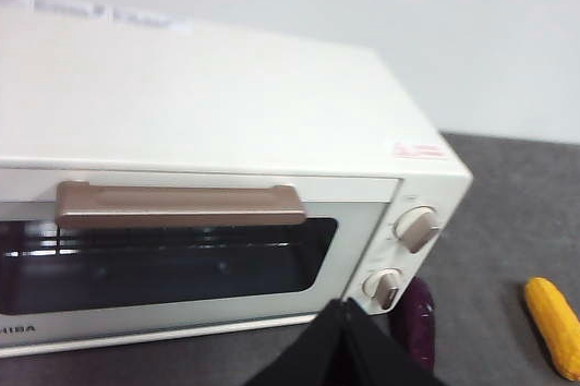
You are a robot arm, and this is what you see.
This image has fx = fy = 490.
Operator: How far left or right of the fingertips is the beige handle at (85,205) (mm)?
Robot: 133 millimeters to the left
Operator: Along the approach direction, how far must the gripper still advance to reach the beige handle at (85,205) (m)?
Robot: about 0.137 meters
